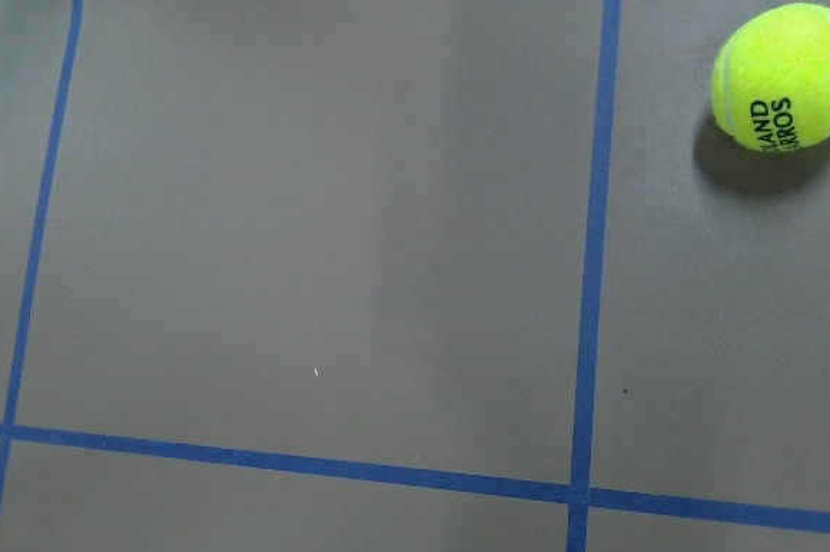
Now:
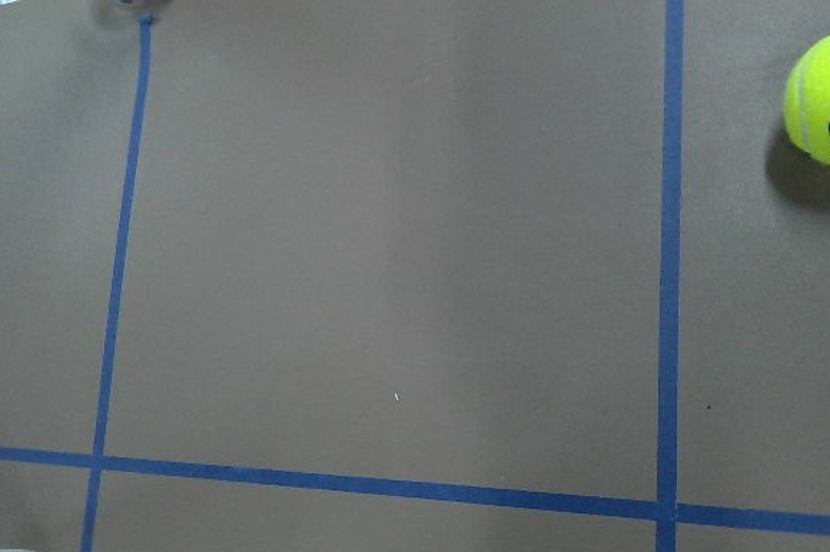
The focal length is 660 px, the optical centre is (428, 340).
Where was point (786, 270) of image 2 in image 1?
[708, 255]
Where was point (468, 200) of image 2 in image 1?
[398, 173]
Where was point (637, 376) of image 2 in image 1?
[557, 358]
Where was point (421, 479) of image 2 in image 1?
[337, 457]
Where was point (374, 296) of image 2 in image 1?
[298, 268]
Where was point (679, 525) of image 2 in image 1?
[590, 509]
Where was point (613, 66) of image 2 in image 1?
[549, 42]
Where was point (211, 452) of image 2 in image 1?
[124, 424]
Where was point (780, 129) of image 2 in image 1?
[708, 112]
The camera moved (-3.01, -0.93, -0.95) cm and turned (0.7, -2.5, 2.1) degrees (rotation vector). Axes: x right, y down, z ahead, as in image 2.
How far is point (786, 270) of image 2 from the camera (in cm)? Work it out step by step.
In image 1: (708, 255)
Lens distortion: small
With the camera's turn undone = (708, 255) rotated by (-0.7, 2.5, -2.1) degrees = (739, 251)
Disparity in x = 739 - 786 = -47 px
Pixels from centre = 739 - 428 = 311 px
Depth = (focal length * move right - pixels from centre * move ahead) / disparity = (660 * (-3.01) - 311 * (-0.95)) / (-47) = (-1986.6 - (-295.45)) / (-47) = -1691.15 / (-47) = 36.0 cm
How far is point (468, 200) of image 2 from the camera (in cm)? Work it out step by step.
In image 1: (398, 173)
Lens distortion: small
With the camera's turn undone = (398, 173) rotated by (-0.7, 2.5, -2.1) degrees = (421, 182)
Disparity in x = 421 - 468 = -47 px
Pixels from centre = 421 - 428 = -7 px
Depth = (focal length * move right - pixels from centre * move ahead) / disparity = (660 * (-3.01) - (-7) * (-0.95)) / (-47) = (-1986.6 - 6.65) / (-47) = -1993.25 / (-47) = 42.4 cm
